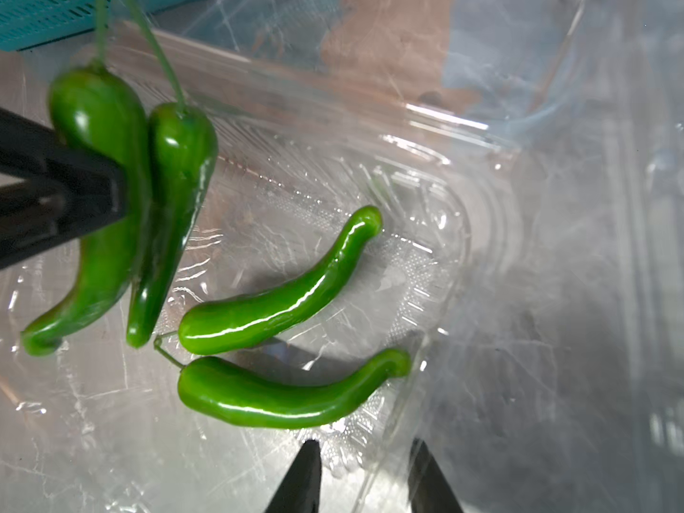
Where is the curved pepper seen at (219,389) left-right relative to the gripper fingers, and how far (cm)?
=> 6.5 left
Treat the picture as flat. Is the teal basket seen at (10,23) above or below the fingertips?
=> above
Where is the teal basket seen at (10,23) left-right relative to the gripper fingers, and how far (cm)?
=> 28.3 left
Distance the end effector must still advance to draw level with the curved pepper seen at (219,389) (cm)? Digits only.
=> 4.3
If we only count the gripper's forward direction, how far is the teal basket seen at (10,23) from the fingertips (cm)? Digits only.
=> 24.4
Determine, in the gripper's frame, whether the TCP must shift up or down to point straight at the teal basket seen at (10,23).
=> up
